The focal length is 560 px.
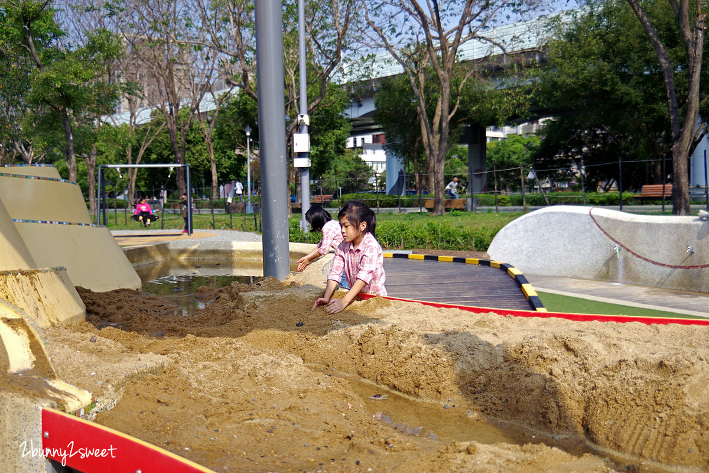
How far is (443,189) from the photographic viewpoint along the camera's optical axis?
22.0 meters

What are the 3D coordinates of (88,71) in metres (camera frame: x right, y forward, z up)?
(-9.34, 19.52, 5.79)

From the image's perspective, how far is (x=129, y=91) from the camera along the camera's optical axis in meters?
21.8

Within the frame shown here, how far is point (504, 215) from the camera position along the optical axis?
717 inches

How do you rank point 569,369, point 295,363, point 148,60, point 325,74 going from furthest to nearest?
point 148,60 > point 325,74 > point 295,363 > point 569,369

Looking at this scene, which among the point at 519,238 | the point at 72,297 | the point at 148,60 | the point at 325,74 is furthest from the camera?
the point at 148,60

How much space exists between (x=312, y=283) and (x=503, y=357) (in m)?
3.41

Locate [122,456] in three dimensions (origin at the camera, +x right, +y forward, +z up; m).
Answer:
(-0.93, 2.22, -0.88)

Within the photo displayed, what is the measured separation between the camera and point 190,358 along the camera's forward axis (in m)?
3.79

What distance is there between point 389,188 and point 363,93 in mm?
7904

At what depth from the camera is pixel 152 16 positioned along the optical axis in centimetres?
2223

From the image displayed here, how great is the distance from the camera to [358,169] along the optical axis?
2105 inches

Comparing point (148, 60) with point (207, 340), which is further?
point (148, 60)

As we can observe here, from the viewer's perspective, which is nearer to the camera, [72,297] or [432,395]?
[432,395]

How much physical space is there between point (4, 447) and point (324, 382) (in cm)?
181

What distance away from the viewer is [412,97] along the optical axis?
34.8 m

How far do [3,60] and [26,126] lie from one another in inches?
214

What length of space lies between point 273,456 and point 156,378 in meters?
1.06

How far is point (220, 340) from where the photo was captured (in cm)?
430

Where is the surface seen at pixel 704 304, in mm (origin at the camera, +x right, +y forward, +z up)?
(4455, 7078, -861)

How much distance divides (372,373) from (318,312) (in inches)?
46.2

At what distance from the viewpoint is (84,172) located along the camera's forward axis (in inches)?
2201

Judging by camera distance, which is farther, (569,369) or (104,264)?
(104,264)
